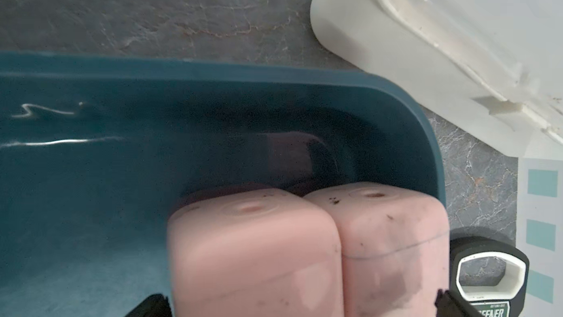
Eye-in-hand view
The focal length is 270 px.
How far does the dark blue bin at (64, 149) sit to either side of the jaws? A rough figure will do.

10 centimetres to the left.

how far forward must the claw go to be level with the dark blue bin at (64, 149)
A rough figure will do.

Approx. 4 centimetres.

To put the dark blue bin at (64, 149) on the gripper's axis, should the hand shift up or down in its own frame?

Up.

